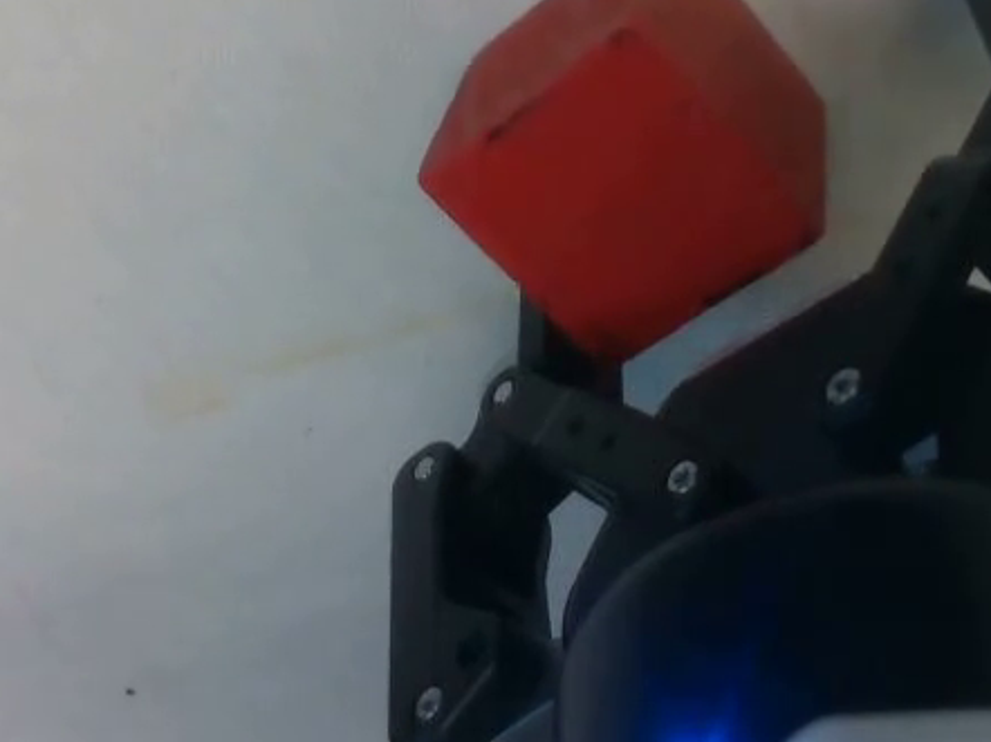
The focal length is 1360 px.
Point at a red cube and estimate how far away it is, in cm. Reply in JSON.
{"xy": [624, 167], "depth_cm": 21.6}
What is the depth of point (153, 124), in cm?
28.1
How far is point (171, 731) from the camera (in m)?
0.402
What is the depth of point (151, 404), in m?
0.328
